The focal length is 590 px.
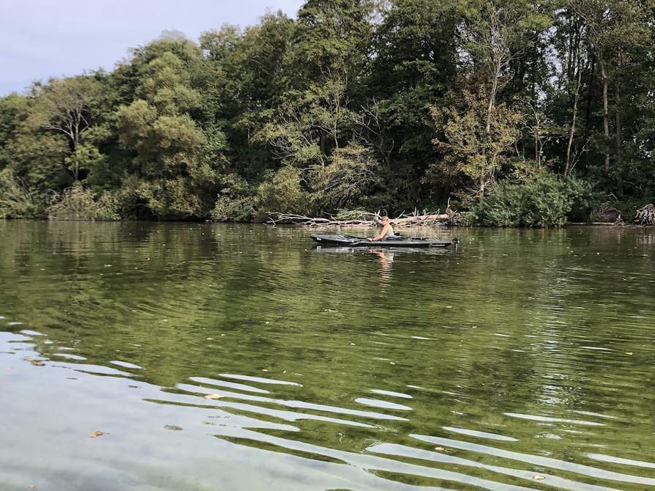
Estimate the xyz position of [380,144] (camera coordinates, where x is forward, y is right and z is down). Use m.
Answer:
(47.97, 4.30, -8.26)

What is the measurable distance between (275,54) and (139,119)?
13.2m

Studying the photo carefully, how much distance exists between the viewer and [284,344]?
755 centimetres

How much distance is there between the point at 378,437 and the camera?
457cm

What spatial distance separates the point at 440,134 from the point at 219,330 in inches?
1507

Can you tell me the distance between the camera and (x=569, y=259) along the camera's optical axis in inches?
698

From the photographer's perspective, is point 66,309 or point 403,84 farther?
point 403,84

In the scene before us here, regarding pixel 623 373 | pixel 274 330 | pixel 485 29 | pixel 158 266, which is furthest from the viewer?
pixel 485 29

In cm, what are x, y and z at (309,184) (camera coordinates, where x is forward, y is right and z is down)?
(4644, -139, -482)

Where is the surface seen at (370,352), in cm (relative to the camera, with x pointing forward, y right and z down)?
(718, 52, 130)

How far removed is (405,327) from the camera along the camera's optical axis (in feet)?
28.2

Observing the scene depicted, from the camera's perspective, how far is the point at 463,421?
16.2ft

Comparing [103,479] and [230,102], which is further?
[230,102]

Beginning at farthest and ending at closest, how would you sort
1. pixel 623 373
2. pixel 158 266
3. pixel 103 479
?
1. pixel 158 266
2. pixel 623 373
3. pixel 103 479

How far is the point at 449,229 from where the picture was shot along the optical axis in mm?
35442

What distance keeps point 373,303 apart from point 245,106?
4794cm

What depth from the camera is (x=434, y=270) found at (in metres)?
15.4

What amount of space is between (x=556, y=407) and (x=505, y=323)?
143 inches

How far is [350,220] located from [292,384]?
3157 centimetres

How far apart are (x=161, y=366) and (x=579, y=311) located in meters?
6.88

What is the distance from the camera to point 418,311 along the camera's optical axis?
9884mm

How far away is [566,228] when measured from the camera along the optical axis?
35103 mm

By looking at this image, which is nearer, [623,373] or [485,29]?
[623,373]
